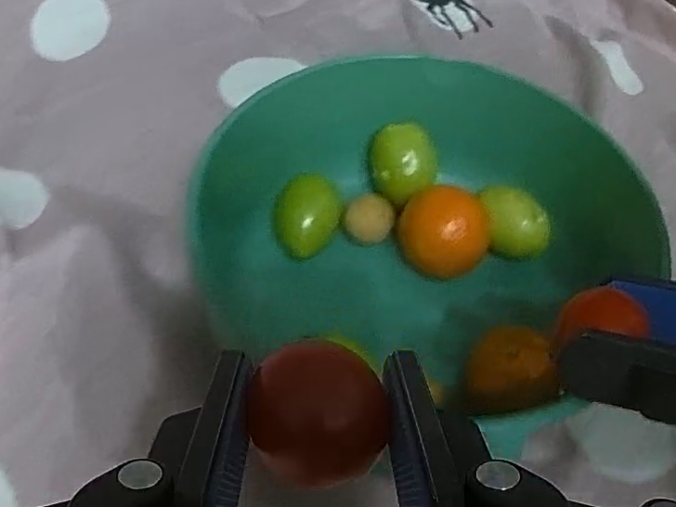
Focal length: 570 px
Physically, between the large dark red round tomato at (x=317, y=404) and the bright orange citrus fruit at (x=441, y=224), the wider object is the bright orange citrus fruit.
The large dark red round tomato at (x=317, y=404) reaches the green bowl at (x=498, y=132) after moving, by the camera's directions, 4 inches right, 3 inches up and 8 inches forward.
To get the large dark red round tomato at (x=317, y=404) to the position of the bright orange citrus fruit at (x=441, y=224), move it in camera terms 2 inches right, 1 inch up and 7 inches forward.
